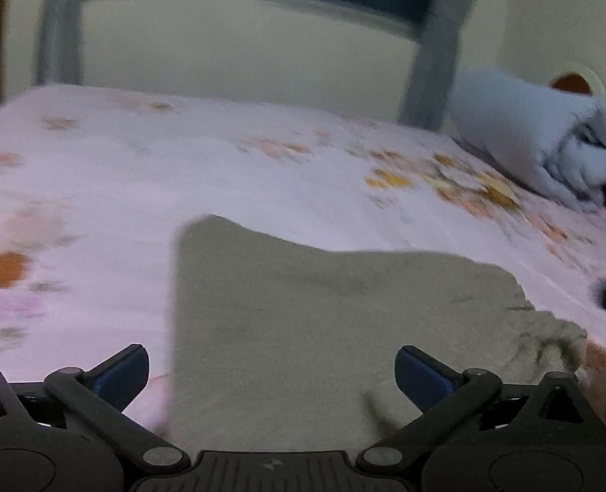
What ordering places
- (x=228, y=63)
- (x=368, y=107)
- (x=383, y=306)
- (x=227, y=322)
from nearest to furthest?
(x=227, y=322)
(x=383, y=306)
(x=228, y=63)
(x=368, y=107)

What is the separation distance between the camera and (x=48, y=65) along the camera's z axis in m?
1.137

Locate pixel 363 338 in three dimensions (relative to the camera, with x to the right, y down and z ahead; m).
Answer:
(0.039, 0.059, 0.235)

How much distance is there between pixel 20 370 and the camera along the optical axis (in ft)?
0.611

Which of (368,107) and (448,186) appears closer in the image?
(448,186)

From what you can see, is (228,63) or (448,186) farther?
(228,63)

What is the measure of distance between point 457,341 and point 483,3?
2.027 meters

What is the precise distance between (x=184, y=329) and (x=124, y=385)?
0.104m

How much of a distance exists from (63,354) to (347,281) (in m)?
0.210

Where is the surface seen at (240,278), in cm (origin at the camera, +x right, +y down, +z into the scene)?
(-4.3, 2.2, 25.7)

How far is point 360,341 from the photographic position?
0.758 feet

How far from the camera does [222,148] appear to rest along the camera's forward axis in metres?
0.630

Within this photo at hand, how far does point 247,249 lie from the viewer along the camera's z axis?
28.2 centimetres

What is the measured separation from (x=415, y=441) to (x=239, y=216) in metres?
0.381

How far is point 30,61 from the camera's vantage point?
1.212 meters

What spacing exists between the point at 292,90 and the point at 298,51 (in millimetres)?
183

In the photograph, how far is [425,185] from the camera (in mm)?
676

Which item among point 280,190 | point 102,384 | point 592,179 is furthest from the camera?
point 592,179

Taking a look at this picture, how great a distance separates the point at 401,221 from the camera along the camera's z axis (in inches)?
19.89

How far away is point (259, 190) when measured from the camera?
49.9 centimetres

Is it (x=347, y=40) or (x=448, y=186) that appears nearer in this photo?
(x=448, y=186)

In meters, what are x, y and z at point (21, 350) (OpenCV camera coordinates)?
(-0.194, 0.072, 0.199)

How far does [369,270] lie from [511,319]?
0.123 meters
